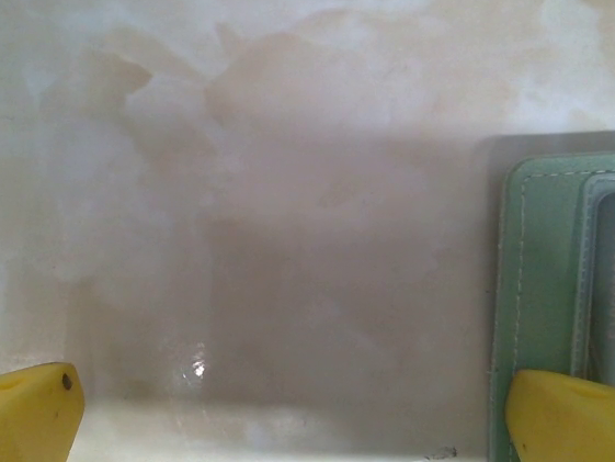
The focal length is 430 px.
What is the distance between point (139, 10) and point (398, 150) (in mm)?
60

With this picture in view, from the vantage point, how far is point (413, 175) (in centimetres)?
9.1

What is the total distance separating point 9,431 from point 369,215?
0.077 metres

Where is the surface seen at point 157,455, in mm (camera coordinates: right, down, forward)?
(-36, 54, 102)

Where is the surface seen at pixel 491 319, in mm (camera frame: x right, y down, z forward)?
(40, 19, 95)

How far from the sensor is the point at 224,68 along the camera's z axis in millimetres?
87

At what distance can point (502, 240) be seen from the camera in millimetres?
89

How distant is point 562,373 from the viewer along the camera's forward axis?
90mm

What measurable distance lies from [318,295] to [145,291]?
0.039 metres

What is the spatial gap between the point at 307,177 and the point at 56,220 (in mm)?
56

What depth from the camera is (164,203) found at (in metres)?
0.092

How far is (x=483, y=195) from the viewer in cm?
9.1

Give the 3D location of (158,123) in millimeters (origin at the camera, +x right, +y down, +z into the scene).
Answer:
(-31, -23, 89)

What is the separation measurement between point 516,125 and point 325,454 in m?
0.084

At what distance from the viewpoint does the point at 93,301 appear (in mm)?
96

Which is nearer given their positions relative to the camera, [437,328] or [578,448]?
[578,448]

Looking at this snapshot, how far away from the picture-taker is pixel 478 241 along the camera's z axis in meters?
0.093

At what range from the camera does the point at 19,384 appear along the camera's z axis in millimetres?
77

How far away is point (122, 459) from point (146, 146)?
0.246ft
